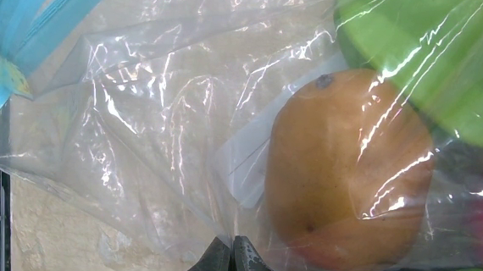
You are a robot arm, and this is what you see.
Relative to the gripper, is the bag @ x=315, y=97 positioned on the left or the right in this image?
Right

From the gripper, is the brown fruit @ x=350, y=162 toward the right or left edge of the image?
Right

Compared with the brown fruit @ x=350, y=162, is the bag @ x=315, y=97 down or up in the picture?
Up

